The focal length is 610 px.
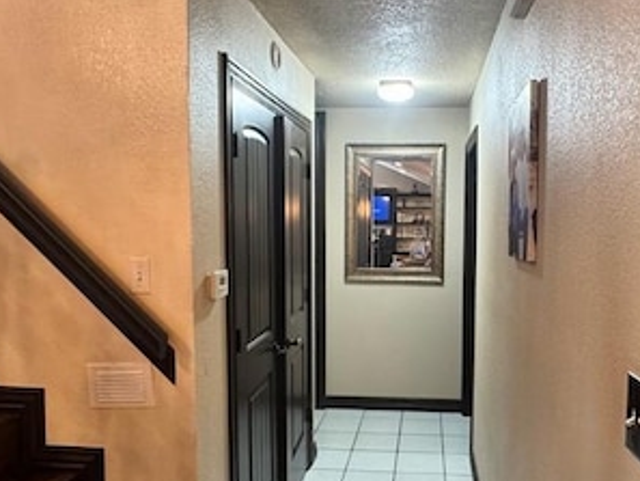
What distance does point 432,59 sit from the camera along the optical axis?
329cm

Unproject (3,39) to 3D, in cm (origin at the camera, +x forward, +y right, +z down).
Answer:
(210, -99, -64)

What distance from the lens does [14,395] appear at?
216cm

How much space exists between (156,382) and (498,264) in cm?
148

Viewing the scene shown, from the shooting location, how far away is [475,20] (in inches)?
104

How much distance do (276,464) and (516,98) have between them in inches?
80.6

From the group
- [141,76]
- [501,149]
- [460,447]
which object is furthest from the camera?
[460,447]

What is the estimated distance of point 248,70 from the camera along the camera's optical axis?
8.37 ft

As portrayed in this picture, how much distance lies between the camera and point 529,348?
1819 millimetres

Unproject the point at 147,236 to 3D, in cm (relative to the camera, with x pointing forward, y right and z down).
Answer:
(204, -54, -1)

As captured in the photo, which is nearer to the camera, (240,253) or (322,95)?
(240,253)

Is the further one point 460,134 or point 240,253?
point 460,134

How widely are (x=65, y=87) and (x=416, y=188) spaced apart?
9.87 feet

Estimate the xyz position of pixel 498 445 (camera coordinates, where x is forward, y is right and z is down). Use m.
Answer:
(2.51, 0.77, 0.87)

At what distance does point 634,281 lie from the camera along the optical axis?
0.89 meters

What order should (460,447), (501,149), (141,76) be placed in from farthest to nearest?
(460,447), (501,149), (141,76)

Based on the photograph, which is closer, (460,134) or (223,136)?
(223,136)

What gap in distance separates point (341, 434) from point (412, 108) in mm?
2461

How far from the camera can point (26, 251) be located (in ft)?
7.01

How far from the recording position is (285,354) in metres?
3.18

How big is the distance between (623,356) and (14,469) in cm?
198

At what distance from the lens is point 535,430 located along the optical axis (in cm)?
168

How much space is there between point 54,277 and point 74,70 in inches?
26.3
